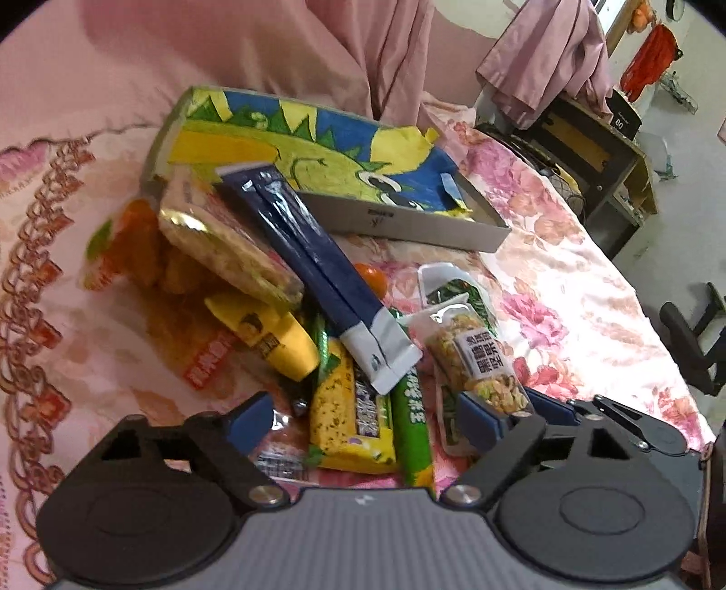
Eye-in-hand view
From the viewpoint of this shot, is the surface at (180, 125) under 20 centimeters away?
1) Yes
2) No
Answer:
2
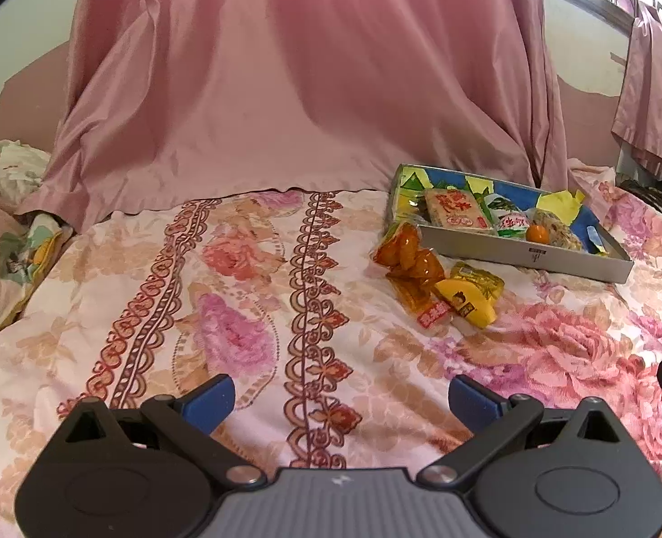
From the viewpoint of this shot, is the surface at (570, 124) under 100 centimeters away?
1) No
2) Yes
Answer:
2
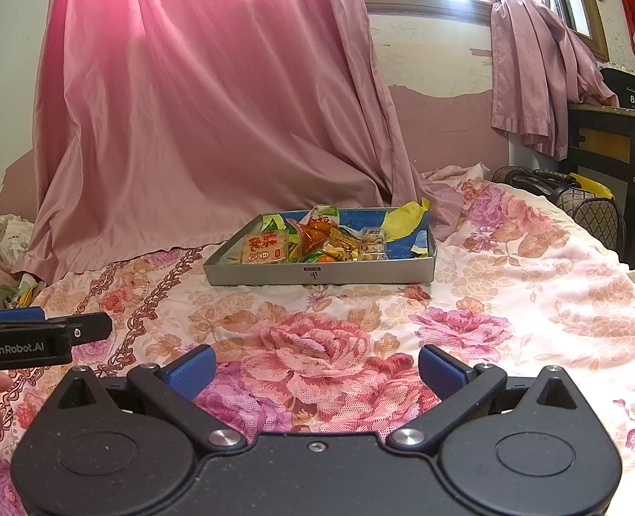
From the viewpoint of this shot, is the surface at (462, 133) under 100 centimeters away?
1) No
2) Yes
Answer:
2
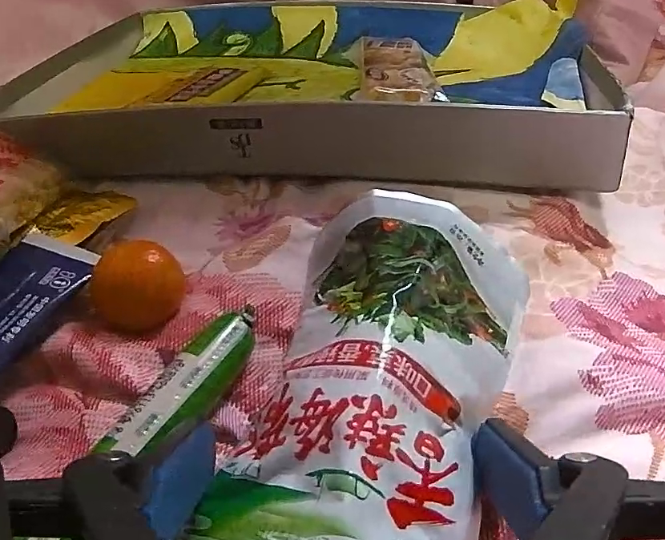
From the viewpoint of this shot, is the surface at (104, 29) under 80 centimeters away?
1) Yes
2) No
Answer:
1
